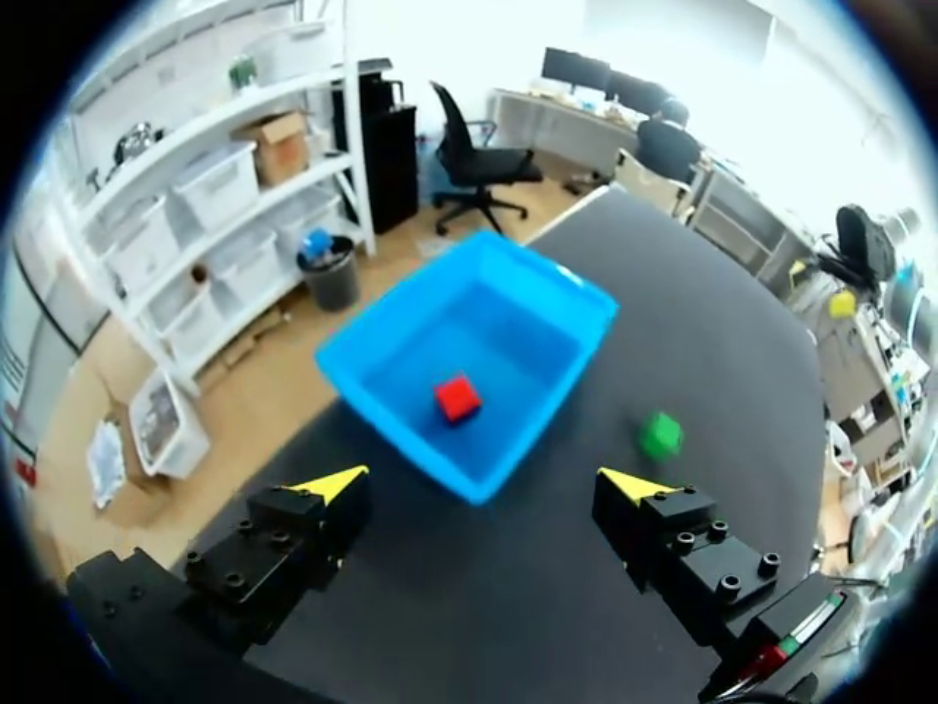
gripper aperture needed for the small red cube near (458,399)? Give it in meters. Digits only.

0.032

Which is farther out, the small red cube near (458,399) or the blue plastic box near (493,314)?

blue plastic box

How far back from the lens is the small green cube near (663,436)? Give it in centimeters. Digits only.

25.3

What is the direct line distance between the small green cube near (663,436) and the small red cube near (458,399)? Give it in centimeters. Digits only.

19.7

